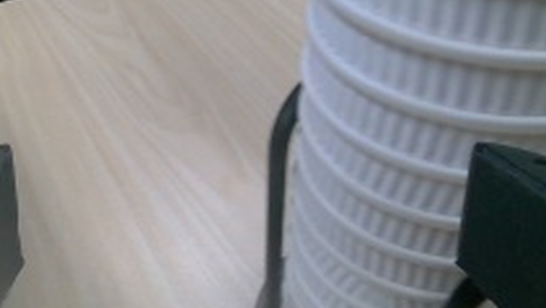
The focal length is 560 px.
Input: At what distance from the camera does the surface at (314, 3) appear, in cm?
Output: 13.7 centimetres from the camera.
Input: At what distance from the camera does the surface at (68, 117) appear, in cm?
Output: 35.8 centimetres from the camera.
Input: At what distance from the camera does the surface at (27, 9) appear, in cm?
Output: 45.5 centimetres from the camera.
Input: At what distance from the camera does the surface at (534, 42) appear, in cm?
Output: 10.7 centimetres from the camera.
Input: At what distance from the camera does the surface at (280, 216) appear, in cm?
Output: 19.8 centimetres from the camera.
Input: At what distance from the camera does the surface at (68, 286) appear, in cm?
Output: 26.8 centimetres from the camera.
Input: In this image, is the surface at (50, 76) over 60 centimetres away from the camera?
Output: no
